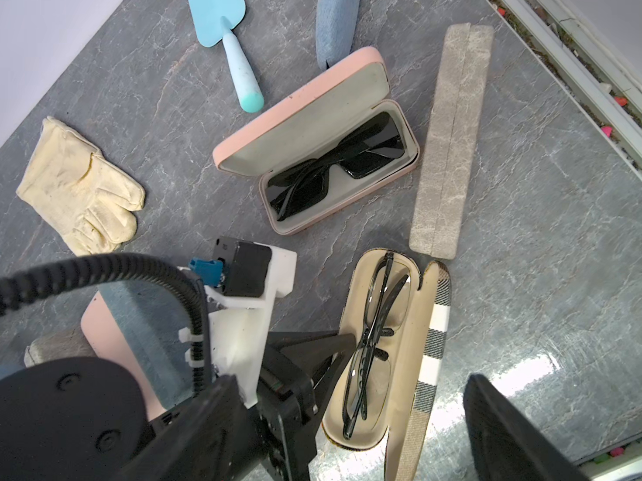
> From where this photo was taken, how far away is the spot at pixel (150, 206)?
400mm.
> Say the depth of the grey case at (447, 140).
198mm.
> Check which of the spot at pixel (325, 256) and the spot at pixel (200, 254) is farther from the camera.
The spot at pixel (200, 254).
